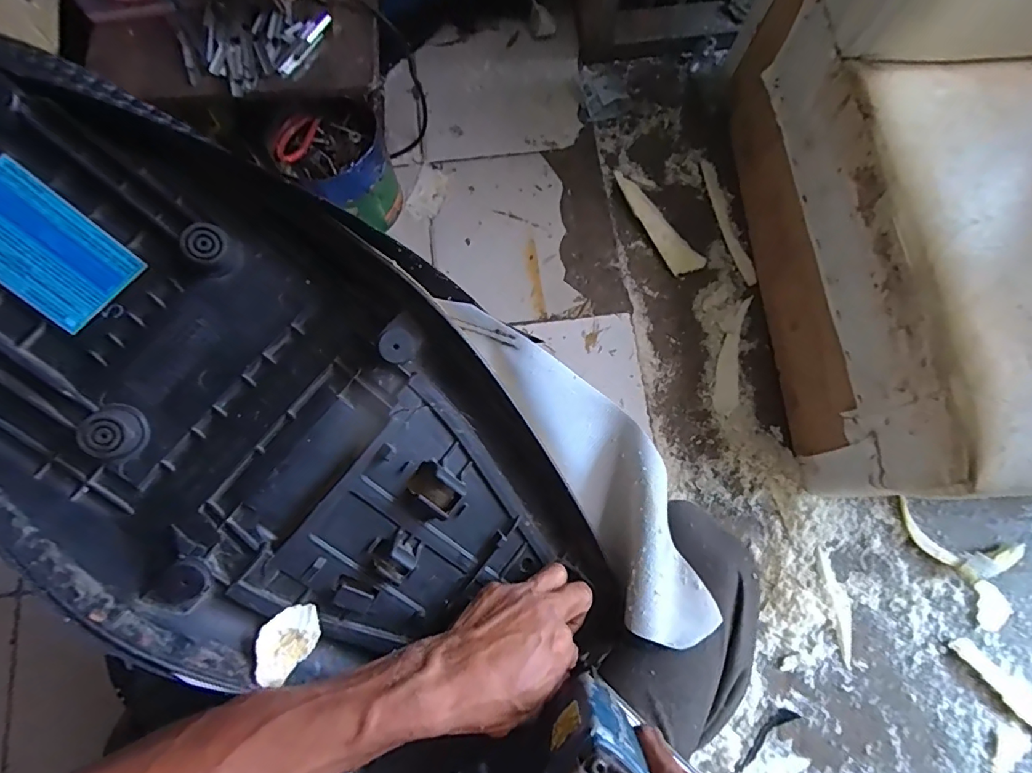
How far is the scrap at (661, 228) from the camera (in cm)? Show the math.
Edge pixels: (613, 172), (702, 268)
Real size ≈ 21.4 cm
Size in pixels = √((702 - 613)² + (268 - 172)²) = 131 px
Focal length ≈ 490 px
Distance = focal length · real size / size in pixels = 490 · 21.4 / 131 = 80.0 cm
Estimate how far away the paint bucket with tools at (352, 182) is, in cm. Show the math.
Edge pixels: (274, 132), (403, 204)
Real size ≈ 21.6 cm
Size in pixels = √((403 - 274)² + (204 - 132)²) = 148 px
Distance = focal length · real size / size in pixels = 490 · 21.6 / 148 = 71.5 cm
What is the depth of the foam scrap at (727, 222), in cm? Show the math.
Edge pixels: (702, 159), (751, 286)
Real size ≈ 22.2 cm
Size in pixels = √((751 - 702)² + (286 - 159)²) = 136 px
Distance = focal length · real size / size in pixels = 490 · 22.2 / 136 = 80.0 cm
